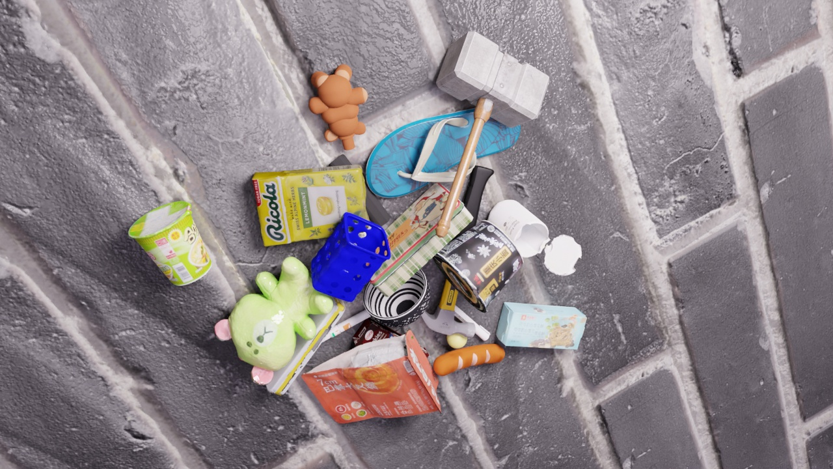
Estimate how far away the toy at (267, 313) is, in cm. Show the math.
Endpoints: (220, 339), (300, 260)
Real size ~ 19.2 cm
Size in pixels = sqrt((300 - 220)**2 + (339 - 260)**2) = 112 px
Focal length ~ 600 px
Depth = focal length * real size / size in pixels = 600 * 19.2 / 112 = 102.9 cm
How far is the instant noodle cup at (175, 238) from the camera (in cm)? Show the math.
Endpoints: (154, 208), (188, 284)
Real size ~ 13.1 cm
Size in pixels = sqrt((188 - 154)**2 + (284 - 208)**2) = 83 px
Depth = focal length * real size / size in pixels = 600 * 13.1 / 83 = 94.7 cm
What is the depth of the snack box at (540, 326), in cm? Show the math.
Endpoints: (497, 323), (584, 329)
Real size ~ 17.6 cm
Size in pixels = sqrt((584 - 497)**2 + (329 - 323)**2) = 87 px
Depth = focal length * real size / size in pixels = 600 * 17.6 / 87 = 121.4 cm
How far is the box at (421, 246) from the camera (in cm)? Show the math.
Endpoints: (372, 284), (460, 201)
Real size ~ 20.8 cm
Size in pixels = sqrt((460 - 372)**2 + (284 - 201)**2) = 121 px
Depth = focal length * real size / size in pixels = 600 * 20.8 / 121 = 103.1 cm
